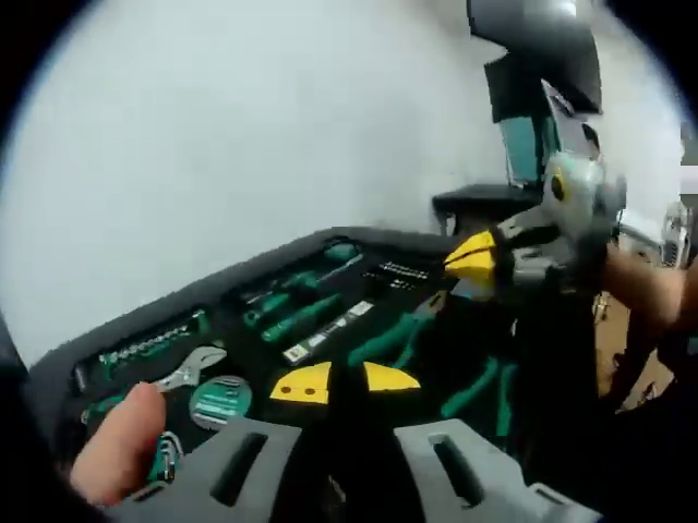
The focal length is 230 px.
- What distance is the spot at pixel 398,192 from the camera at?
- 93.8 centimeters
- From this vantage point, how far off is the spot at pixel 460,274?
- 19.9 centimeters
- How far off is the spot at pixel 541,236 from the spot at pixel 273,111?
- 64.8 centimeters
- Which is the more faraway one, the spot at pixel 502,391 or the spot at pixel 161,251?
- The spot at pixel 161,251
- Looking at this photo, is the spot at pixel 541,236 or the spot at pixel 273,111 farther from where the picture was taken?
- The spot at pixel 273,111
